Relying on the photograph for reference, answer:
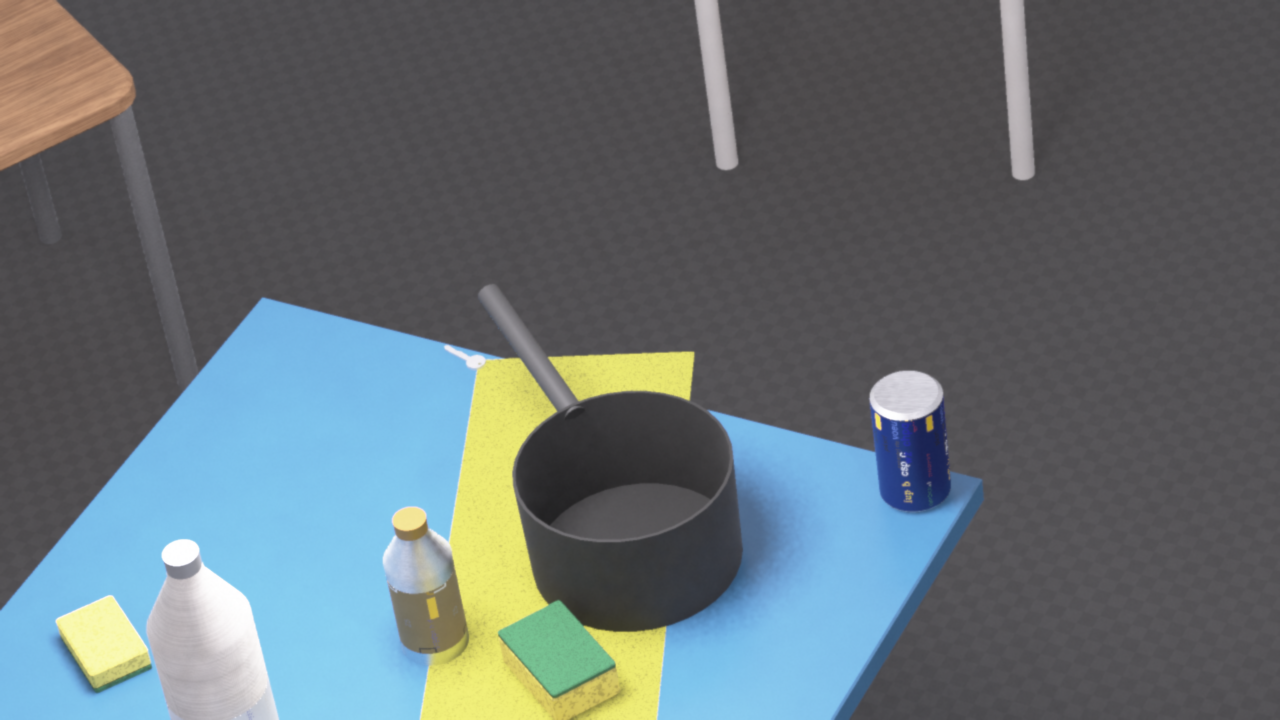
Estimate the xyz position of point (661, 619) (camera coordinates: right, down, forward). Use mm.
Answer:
(19, 232, 3532)

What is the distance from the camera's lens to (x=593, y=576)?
349.8 centimetres

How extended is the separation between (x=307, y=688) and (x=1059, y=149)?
1.76 m

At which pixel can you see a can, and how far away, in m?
[910, 441], 3.550 m

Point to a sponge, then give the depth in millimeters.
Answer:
[559,661], 3468 millimeters

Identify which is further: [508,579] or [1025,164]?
[1025,164]

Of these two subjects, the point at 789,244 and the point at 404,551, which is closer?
the point at 404,551

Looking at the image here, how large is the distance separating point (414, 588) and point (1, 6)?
1.47m

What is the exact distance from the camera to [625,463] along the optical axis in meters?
3.66

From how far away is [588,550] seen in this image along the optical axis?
11.405ft

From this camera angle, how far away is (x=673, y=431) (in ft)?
11.90

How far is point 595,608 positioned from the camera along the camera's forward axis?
11.572 ft

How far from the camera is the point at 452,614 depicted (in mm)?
3510

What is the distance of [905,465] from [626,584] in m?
0.28

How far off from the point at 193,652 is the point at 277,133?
2031 millimetres

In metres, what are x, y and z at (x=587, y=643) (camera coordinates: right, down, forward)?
(-0.046, 0.250, 3.480)

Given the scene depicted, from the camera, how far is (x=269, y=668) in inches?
140.11

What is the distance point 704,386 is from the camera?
472.0 cm
